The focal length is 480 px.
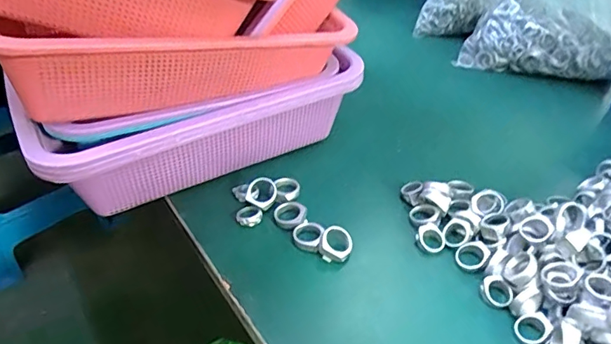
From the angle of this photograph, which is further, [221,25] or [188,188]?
[188,188]

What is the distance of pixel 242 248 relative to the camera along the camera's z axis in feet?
1.319

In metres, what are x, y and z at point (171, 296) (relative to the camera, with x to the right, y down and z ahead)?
(-0.366, 0.340, 1.323)

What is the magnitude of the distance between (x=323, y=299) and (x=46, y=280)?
1.123 m

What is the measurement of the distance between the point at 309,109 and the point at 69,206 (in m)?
0.940

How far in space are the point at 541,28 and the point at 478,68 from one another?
0.285 feet

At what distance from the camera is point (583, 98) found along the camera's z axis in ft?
1.987

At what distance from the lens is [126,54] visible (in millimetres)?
329

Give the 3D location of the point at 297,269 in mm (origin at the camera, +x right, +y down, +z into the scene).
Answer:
(-6, 78, 385)

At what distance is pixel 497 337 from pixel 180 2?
1.011 ft

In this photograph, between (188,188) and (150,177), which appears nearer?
(150,177)

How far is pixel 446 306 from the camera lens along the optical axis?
360mm

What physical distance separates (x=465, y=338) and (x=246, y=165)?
0.249m

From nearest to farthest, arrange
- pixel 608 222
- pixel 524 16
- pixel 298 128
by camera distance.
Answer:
pixel 608 222 → pixel 298 128 → pixel 524 16

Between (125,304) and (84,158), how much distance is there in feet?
3.495

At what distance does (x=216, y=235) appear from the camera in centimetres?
40.7

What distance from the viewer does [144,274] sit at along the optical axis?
51.29 inches

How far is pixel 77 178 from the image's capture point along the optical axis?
1.146 ft

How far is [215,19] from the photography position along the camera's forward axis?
1.124 ft

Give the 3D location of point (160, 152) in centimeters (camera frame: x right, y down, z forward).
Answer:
(-11.4, -1.5, 37.9)

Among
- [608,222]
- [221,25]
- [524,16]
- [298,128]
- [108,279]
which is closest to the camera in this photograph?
[221,25]

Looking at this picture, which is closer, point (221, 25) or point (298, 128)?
point (221, 25)

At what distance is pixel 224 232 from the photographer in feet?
1.351
